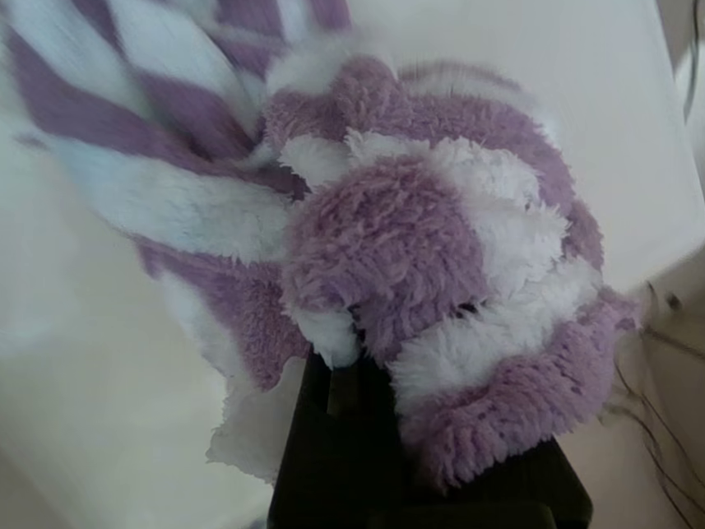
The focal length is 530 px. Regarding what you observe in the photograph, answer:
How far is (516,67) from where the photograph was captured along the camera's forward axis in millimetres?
255

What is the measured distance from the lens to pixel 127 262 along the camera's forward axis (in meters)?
0.235

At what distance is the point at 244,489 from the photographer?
0.889ft

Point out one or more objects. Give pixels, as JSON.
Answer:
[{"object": "towel", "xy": [390, 235]}]

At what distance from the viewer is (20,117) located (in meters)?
0.213
